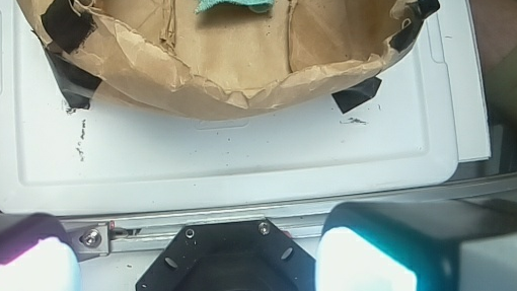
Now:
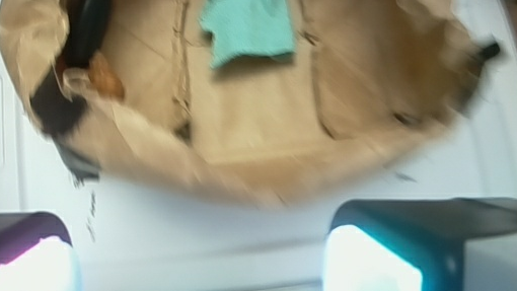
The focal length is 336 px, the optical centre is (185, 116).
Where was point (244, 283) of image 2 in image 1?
[213, 203]
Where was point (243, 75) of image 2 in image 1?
[225, 23]
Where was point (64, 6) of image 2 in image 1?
out of view
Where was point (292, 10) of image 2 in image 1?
out of view
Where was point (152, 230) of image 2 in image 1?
[136, 155]
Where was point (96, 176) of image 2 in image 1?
[87, 104]
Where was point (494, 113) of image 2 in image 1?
[442, 73]
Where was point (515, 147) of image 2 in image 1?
[458, 105]
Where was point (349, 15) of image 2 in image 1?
out of view
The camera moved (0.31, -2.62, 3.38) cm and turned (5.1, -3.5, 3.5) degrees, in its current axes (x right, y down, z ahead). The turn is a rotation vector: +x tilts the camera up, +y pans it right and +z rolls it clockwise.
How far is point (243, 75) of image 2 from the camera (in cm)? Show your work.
Match in image 1: (225, 23)
Lens distortion: small
With the camera's turn undone = (225, 23) rotated by (-5.1, 3.5, -3.5) degrees = (240, 51)
Disparity in y = 51 - 75 = -24 px
Pixels from centre = 51 - 116 = -65 px
Depth = (focal length · move down - pixels from centre · move ahead) / disparity = (336 · (-2.62) - (-65) · 3.38) / (-24) = (-880.32 - (-219.7)) / (-24) = -660.62 / (-24) = 27.5 cm
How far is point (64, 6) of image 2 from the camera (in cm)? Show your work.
Match in image 1: out of view, so can't triangulate
Estimated depth ≈ 18.9 cm
